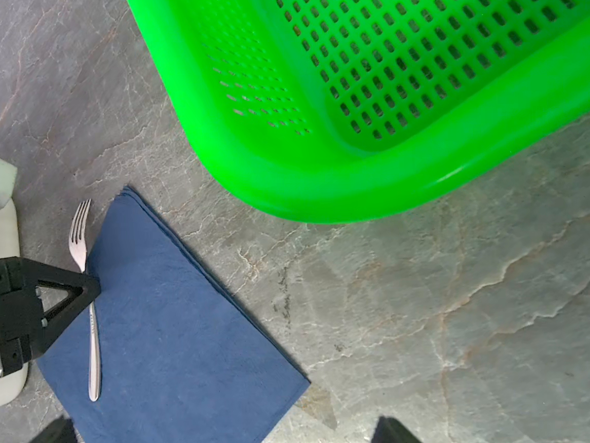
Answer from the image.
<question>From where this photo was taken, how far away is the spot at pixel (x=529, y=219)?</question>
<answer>17.9 centimetres</answer>
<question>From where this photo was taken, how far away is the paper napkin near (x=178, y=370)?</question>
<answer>23.7 centimetres</answer>
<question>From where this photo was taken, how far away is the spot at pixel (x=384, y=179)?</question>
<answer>10.5 centimetres</answer>
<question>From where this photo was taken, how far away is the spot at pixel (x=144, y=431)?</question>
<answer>24.4 centimetres</answer>
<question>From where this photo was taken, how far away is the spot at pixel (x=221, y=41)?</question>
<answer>16.4 centimetres</answer>
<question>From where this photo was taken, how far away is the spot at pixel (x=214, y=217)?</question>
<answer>23.9 centimetres</answer>
